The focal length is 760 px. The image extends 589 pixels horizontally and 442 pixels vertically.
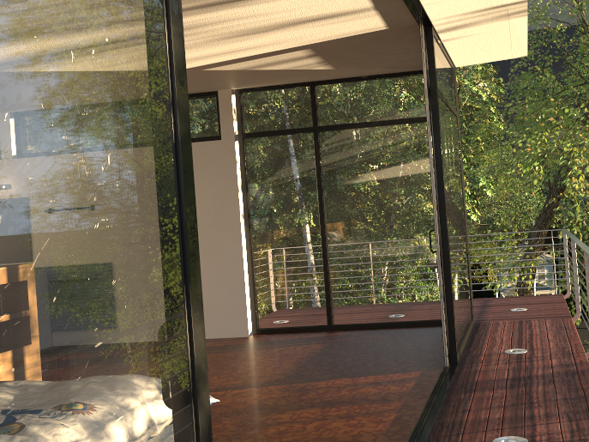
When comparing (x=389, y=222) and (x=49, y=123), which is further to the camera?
(x=389, y=222)

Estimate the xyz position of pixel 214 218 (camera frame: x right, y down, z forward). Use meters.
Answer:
(-0.79, -0.03, 7.80)

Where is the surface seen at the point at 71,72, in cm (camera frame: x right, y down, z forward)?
(-30, -20, 106)

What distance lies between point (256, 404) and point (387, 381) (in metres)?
0.90

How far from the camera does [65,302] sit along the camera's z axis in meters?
1.02

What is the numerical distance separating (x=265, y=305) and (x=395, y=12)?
370 cm

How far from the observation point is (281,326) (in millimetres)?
7736

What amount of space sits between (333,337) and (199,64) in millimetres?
3019

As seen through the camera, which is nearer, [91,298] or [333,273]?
[91,298]

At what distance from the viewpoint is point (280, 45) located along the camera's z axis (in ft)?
17.3

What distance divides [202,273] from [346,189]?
66.5 inches

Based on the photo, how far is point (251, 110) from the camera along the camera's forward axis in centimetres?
776

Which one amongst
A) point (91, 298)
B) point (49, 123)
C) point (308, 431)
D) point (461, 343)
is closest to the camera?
point (49, 123)

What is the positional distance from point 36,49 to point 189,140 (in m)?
0.41

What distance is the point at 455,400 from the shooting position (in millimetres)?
4456

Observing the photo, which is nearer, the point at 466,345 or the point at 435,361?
the point at 435,361

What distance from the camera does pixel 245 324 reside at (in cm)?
773

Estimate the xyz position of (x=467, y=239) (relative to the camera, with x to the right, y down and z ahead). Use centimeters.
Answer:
(164, 18, 708)

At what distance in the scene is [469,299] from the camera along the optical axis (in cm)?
686

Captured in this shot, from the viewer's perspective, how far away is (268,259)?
7756 millimetres

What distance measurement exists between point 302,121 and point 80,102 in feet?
21.6

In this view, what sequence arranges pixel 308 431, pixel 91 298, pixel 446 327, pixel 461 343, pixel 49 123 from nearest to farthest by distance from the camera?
pixel 49 123, pixel 91 298, pixel 308 431, pixel 446 327, pixel 461 343

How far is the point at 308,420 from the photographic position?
173 inches
